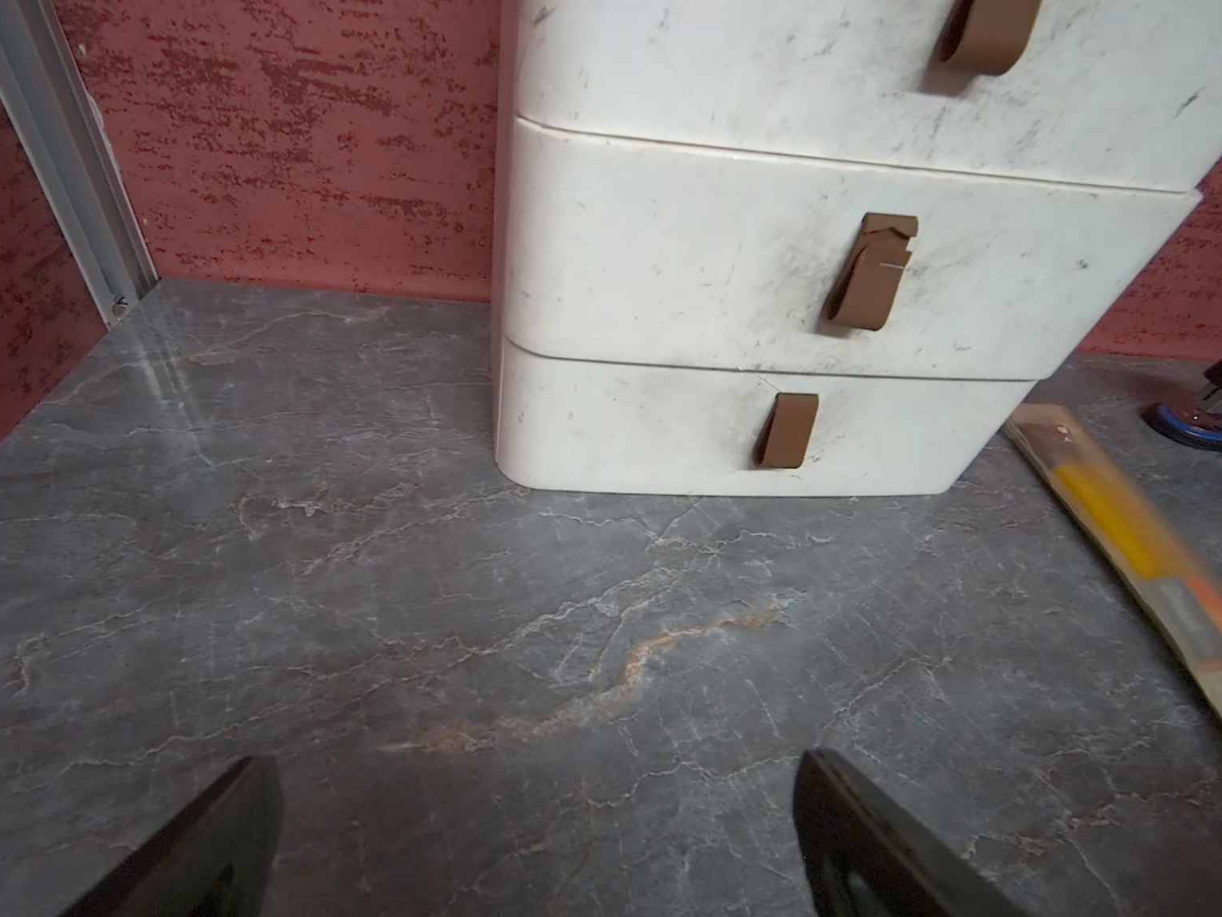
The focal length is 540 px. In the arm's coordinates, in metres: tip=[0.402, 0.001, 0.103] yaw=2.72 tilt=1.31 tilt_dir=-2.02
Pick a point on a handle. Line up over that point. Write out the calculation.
Handle: pixel (986, 33)
Going straight down, the gripper lands at: (505, 910)
Error right in the picture ≈ 0.119 m
Error up in the picture ≈ 0.155 m
Picture right, in the arm's axes = (cos(yaw), sin(yaw)) = (cos(2.72), sin(2.72)) = (-0.912, 0.409)
Picture up, in the arm's axes = (-sin(yaw), cos(yaw)) = (-0.409, -0.912)
Move = error right × picture right + error up × picture up = 0.119 × (-0.912, 0.409) + 0.155 × (-0.409, -0.912) = (-0.172, -0.093) m
Goal = tip + move = (0.402, 0.001) + (-0.172, -0.093) = (0.230, -0.092) m
Distance to move = √((-0.172)² + (-0.093)²) = 0.196 m
Lined up to begin with (within 0.02 m)? 0.196 ≥ 0.02, so no
